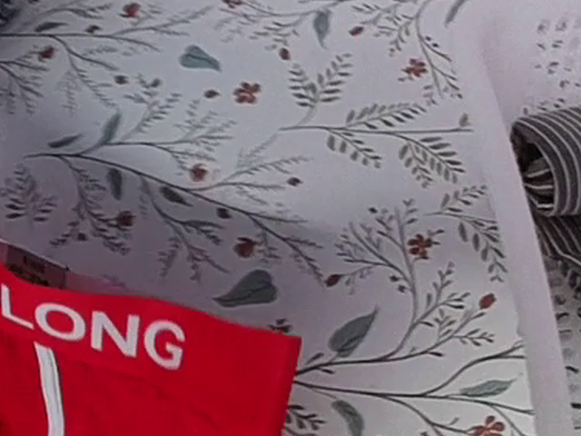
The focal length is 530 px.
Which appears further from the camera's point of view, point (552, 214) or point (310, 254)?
point (310, 254)

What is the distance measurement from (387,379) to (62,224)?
0.714ft

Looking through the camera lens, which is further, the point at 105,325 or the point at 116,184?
the point at 116,184

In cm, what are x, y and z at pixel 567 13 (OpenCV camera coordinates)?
(12.9, -9.2, 20.6)

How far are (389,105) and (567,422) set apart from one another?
212 millimetres

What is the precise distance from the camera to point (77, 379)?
226mm

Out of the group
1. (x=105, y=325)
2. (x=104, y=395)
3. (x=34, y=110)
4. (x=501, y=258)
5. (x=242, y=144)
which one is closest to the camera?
(x=105, y=325)

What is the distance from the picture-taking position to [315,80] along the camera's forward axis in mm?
321

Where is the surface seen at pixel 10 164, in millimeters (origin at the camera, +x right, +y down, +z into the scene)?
(-198, -38, 334)

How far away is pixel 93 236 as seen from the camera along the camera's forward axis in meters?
0.308

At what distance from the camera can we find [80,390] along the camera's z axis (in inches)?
8.95

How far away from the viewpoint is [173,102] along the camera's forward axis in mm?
330

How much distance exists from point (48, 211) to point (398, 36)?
0.255m

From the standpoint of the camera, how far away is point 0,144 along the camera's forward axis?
342 mm

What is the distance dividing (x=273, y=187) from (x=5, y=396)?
0.187 meters

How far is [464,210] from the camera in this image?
283mm

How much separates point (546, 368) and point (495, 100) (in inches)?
3.92

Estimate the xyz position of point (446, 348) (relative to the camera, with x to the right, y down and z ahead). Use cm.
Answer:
(8.2, 6.8, 26.1)

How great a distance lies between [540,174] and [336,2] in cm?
18.3

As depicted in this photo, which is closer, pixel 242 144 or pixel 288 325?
pixel 288 325

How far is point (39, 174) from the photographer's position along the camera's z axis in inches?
12.91

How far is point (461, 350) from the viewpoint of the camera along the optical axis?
0.260 meters

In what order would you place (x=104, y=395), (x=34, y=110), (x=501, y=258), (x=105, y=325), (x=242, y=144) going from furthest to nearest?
(x=34, y=110)
(x=242, y=144)
(x=501, y=258)
(x=104, y=395)
(x=105, y=325)
